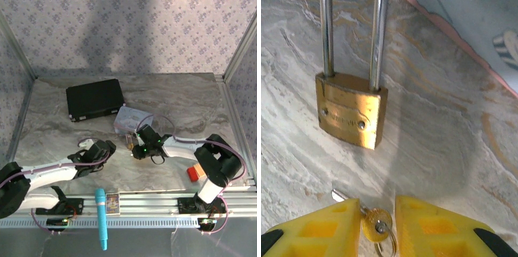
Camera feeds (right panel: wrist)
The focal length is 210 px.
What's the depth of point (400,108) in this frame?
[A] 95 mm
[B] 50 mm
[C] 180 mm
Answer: [A]
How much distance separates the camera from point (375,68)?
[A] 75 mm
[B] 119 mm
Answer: [A]
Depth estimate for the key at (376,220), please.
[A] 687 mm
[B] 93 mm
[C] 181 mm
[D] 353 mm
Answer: [B]
